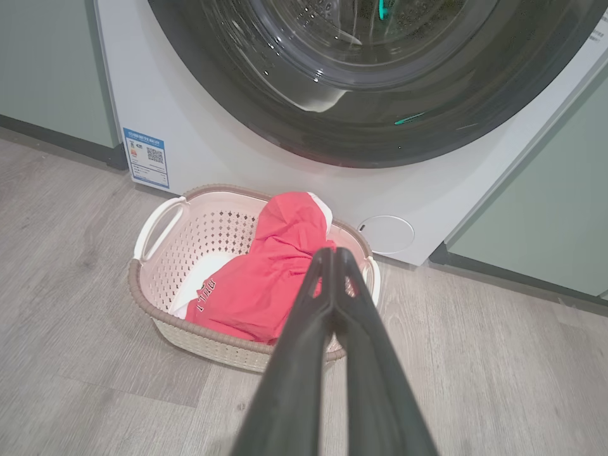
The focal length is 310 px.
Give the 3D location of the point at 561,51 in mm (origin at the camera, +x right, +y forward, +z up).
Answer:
(280, 306, 195)

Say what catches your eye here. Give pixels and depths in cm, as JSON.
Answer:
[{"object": "pale wood-look floor", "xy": [33, 329], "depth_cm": 47.4}, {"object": "basket", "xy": [192, 234], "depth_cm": 52.8}, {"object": "clothes", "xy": [261, 278], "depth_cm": 46.5}]

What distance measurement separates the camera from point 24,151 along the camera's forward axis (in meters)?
0.702

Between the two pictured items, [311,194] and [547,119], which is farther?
[311,194]

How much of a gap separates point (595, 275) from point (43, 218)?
113.0 centimetres

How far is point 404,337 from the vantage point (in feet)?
1.914

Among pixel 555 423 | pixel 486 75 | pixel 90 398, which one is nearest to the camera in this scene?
pixel 486 75

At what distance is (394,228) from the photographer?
602 millimetres

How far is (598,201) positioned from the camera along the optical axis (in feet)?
1.572

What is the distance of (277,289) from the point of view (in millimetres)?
449

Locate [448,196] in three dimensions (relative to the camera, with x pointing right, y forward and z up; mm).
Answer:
(252, 520, 57)

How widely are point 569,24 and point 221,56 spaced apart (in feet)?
1.304

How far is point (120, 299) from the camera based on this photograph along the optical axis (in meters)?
0.526

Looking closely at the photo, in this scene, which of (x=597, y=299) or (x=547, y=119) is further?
(x=597, y=299)

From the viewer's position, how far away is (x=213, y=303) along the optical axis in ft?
1.525

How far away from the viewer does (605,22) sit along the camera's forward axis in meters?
0.305

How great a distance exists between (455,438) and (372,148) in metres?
0.491

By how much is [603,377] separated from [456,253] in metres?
0.476
